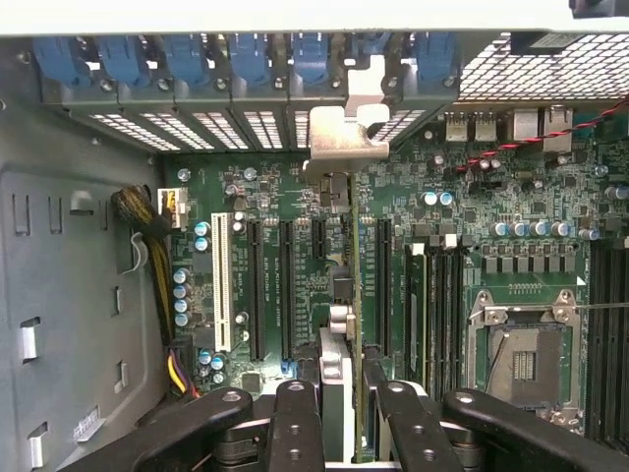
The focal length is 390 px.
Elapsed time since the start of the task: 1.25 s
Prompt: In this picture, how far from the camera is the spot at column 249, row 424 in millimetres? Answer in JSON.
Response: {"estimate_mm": 95}

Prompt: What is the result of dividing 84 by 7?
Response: 12

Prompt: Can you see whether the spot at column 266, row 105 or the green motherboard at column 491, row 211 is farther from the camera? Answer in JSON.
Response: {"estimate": "green motherboard at column 491, row 211"}

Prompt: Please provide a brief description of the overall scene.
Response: The photo shows the open interior of a computer case, with a green circuit board populated by slots, capacitors and a processor socket. A black gripper reaches in from the bottom edge, near an expansion card standing upright in the middle of the board. Blue latches line the top of the case, and a bundle of cables runs along the left side.

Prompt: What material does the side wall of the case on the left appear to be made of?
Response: Grey sheet metal

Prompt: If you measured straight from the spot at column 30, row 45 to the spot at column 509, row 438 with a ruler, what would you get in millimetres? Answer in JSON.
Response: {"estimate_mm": 185}

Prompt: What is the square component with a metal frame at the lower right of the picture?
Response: A processor socket

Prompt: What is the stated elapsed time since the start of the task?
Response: 1.25 s

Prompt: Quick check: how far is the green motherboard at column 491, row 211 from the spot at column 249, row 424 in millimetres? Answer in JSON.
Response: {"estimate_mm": 215}

